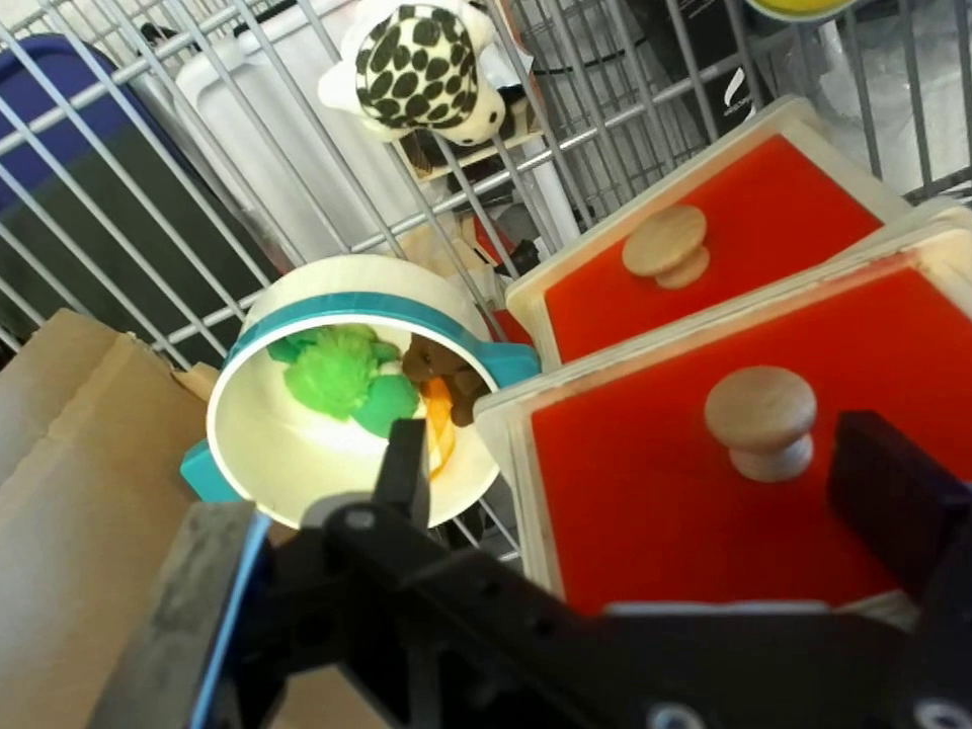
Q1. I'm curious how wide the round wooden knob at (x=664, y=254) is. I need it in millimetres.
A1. 31

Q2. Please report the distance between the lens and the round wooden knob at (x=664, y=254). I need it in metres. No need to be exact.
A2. 0.27

